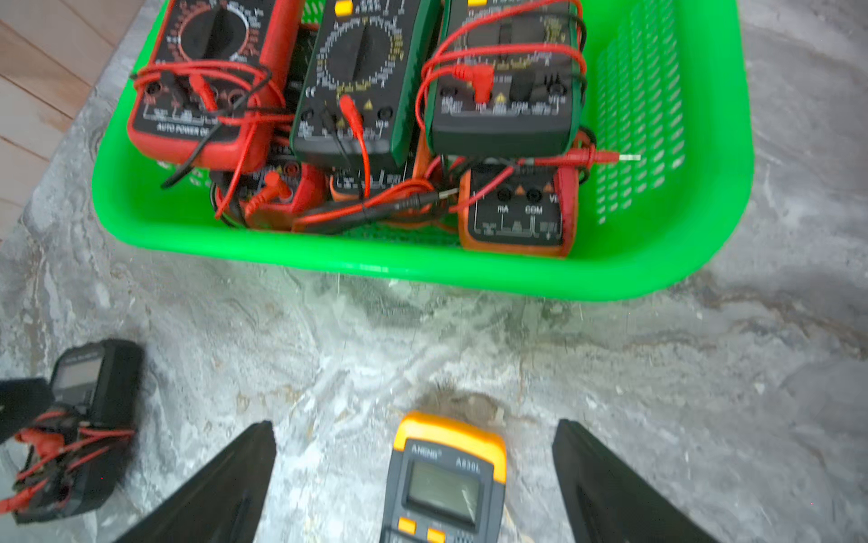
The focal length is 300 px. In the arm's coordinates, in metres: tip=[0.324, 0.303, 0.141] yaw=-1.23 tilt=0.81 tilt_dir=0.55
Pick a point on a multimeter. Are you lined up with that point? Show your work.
Multimeter: at (447, 464)
Going straight down, the gripper lands at: (457, 405)
Gap right in the picture: about -0.004 m
Gap up in the picture: about -0.027 m
Picture right, in the arm's axes = (cos(yaw), sin(yaw)) = (cos(-1.23), sin(-1.23)) = (0.334, -0.942)
Picture up, in the arm's axes = (-sin(yaw), cos(yaw)) = (0.942, 0.334)
Move = gap right * picture right + gap up * picture up = -0.004 * (0.334, -0.942) + (-0.027) * (0.942, 0.334) = (-0.027, -0.005) m
Target = tip + move = (0.324, 0.303) + (-0.027, -0.005) = (0.297, 0.298) m
Length of the move = sqrt((-0.027)^2 + (-0.005)^2) = 0.027 m
Lined up (within 0.02 m)? 0.027 >= 0.02, so no
